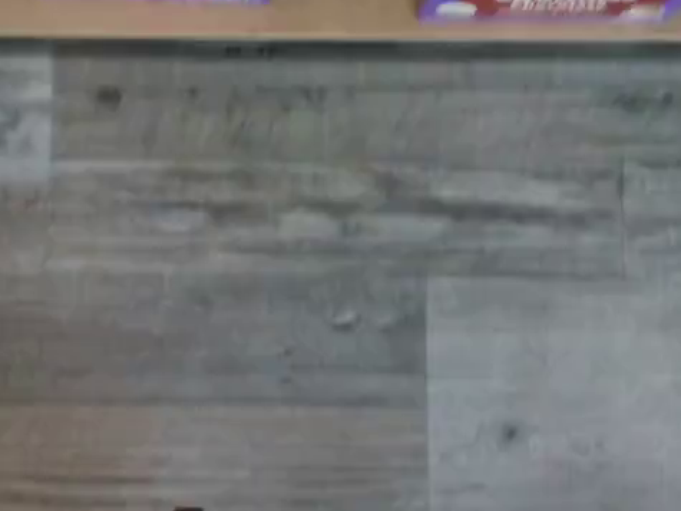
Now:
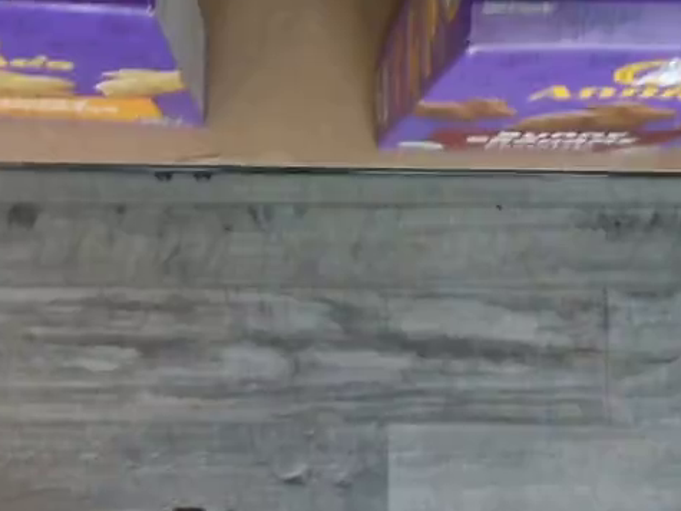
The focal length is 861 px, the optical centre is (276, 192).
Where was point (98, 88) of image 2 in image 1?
out of view
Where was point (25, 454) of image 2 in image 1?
[112, 300]
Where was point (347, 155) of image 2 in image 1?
[392, 29]
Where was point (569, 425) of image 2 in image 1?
[589, 279]
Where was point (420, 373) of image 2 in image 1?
[456, 234]
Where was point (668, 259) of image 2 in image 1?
[679, 133]
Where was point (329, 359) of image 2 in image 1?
[374, 222]
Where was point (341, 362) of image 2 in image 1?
[386, 224]
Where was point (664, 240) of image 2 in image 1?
[675, 117]
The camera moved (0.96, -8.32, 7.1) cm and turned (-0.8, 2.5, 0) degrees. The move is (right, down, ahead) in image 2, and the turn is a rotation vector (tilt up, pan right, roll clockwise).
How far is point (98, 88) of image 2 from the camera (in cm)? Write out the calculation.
In image 1: out of view, so can't triangulate
Estimated depth ≈ 33.0 cm
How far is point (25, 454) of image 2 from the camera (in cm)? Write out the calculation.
In image 1: (112, 300)
Lens distortion: small
Corrected for the turn = (112, 300) rotated by (0.8, -2.5, 0) degrees = (73, 289)
Shift in y = 289 - 454 = -165 px
Pixels from centre = 289 - 192 = 97 px
Depth = (focal length * move down - pixels from centre * move ahead) / shift = (861 * (-8.32) - 97 * 7.1) / (-165) = (-7163.52 - 688.7) / (-165) = -7852.22 / (-165) = 47.6 cm
